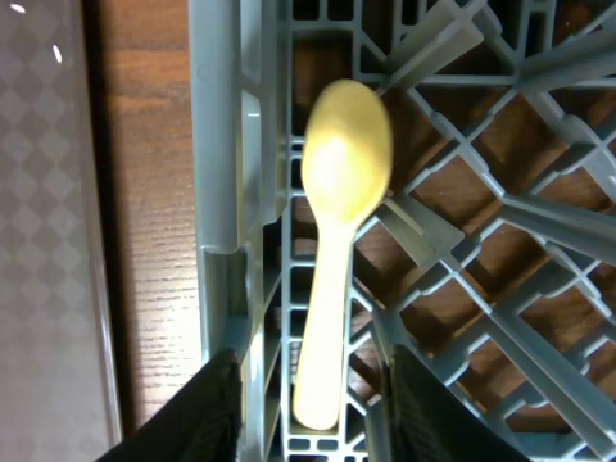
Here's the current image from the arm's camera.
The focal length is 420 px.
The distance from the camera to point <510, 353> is 16.5 cm.
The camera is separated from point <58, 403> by 21.8 cm.
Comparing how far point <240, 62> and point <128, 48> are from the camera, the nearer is point <240, 62>.
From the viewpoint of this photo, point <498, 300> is 20.2 cm away.
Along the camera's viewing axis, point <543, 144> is 18.7 cm out.
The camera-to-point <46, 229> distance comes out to 19.9 cm.
